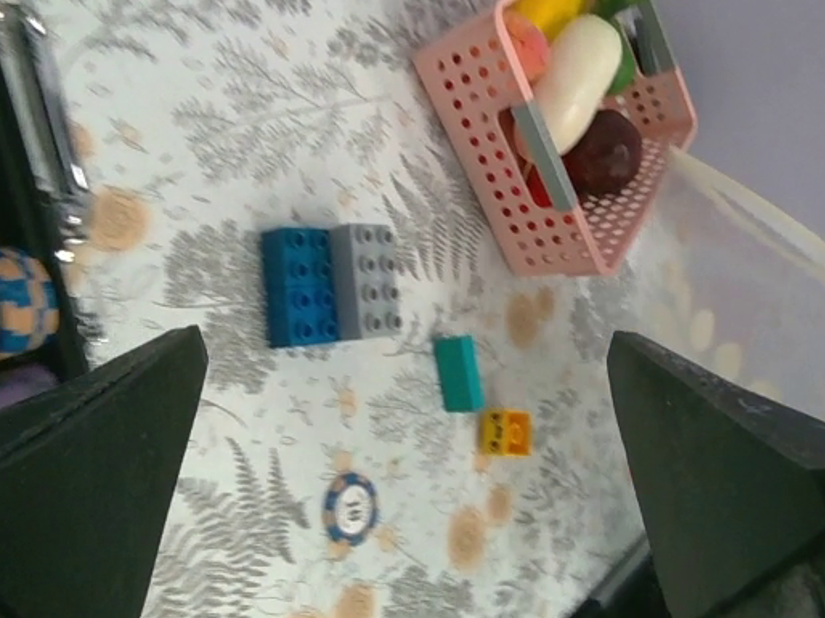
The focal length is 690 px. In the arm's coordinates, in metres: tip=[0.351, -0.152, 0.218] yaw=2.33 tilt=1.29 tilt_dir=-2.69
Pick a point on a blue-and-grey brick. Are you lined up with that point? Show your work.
Blue-and-grey brick: at (331, 286)
Spot straight below the gripper: (45, 397)
Offset right in the image ≈ 0.133 m
Offset up in the image ≈ 0.069 m
Image right, in the arm's axes = (cos(yaw), sin(yaw)) = (cos(2.33), sin(2.33)) = (-0.688, 0.725)
Image up, in the arm's axes = (-sin(yaw), cos(yaw)) = (-0.725, -0.688)
Move = offset right × image right + offset up × image up = 0.133 × (-0.688, 0.725) + 0.069 × (-0.725, -0.688) = (-0.142, 0.049) m
Target = tip + move = (0.351, -0.152) + (-0.142, 0.049) = (0.209, -0.103) m
Distance to move = √((-0.142)² + 0.049²) = 0.150 m
Lined up (within 0.02 m)? 0.150 ≥ 0.02, so no
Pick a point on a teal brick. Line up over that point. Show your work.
Teal brick: at (461, 371)
Spot straight below the gripper: (45, 397)
Offset right in the image ≈ 0.252 m
Offset up in the image ≈ 0.033 m
Image right, in the arm's axes = (cos(yaw), sin(yaw)) = (cos(2.33), sin(2.33)) = (-0.688, 0.725)
Image up, in the arm's axes = (-sin(yaw), cos(yaw)) = (-0.725, -0.688)
Move = offset right × image right + offset up × image up = 0.252 × (-0.688, 0.725) + 0.033 × (-0.725, -0.688) = (-0.197, 0.160) m
Target = tip + move = (0.351, -0.152) + (-0.197, 0.160) = (0.154, 0.008) m
Distance to move = √((-0.197)² + 0.160²) = 0.254 m
Lined up to begin with (within 0.02 m)? 0.254 ≥ 0.02, so no
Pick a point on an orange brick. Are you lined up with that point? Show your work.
Orange brick: at (506, 429)
Spot straight below the gripper: (45, 397)
Offset right in the image ≈ 0.301 m
Offset up in the image ≈ -0.003 m
Image right, in the arm's axes = (cos(yaw), sin(yaw)) = (cos(2.33), sin(2.33)) = (-0.688, 0.725)
Image up, in the arm's axes = (-sin(yaw), cos(yaw)) = (-0.725, -0.688)
Move = offset right × image right + offset up × image up = 0.301 × (-0.688, 0.725) + (-0.003) × (-0.725, -0.688) = (-0.205, 0.220) m
Target = tip + move = (0.351, -0.152) + (-0.205, 0.220) = (0.146, 0.068) m
Distance to move = √((-0.205)² + 0.220²) = 0.301 m
Lined up (within 0.02 m)? 0.301 ≥ 0.02, so no
